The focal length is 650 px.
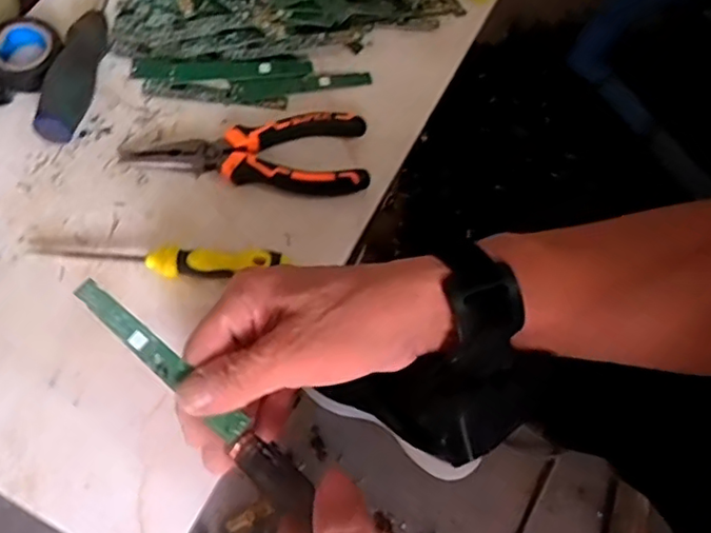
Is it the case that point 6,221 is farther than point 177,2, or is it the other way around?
point 177,2

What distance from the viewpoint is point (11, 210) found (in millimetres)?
393

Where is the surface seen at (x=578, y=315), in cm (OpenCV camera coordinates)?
(10.6, 2.3, 30.9)

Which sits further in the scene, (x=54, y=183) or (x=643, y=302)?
(x=54, y=183)

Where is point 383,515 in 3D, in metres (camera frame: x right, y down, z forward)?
(0.033, 0.288, 0.748)

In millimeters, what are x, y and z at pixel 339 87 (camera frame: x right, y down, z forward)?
(-11, -126, 456)

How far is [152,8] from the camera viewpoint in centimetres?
46.1

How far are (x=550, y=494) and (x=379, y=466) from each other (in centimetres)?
20.1

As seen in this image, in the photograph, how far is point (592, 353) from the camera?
1.081ft

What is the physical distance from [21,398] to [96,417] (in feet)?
0.14

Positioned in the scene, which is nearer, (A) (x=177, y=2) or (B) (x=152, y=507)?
(B) (x=152, y=507)

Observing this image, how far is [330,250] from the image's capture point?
1.341 feet

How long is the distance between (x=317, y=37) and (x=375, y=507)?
21.02 inches

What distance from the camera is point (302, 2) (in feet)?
1.50

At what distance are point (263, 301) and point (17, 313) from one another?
0.17m

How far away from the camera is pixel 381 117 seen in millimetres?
456

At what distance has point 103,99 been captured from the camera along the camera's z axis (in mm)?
437

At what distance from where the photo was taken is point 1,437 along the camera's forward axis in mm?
339

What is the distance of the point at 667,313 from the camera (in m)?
0.32

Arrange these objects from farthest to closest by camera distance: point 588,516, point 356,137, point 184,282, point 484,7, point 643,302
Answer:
point 588,516, point 484,7, point 356,137, point 184,282, point 643,302

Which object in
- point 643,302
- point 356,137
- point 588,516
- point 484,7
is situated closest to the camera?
point 643,302

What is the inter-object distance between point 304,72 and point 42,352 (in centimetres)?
25.2

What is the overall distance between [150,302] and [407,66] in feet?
0.82
